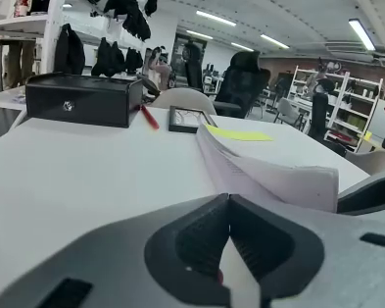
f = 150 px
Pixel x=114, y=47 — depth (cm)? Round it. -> 83 cm.
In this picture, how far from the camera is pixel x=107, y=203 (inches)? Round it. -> 6 in.
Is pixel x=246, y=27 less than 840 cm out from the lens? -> Yes.
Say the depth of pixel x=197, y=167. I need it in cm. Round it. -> 22 cm.
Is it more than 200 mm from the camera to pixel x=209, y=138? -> Yes.
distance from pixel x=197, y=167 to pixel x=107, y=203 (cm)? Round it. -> 12 cm.
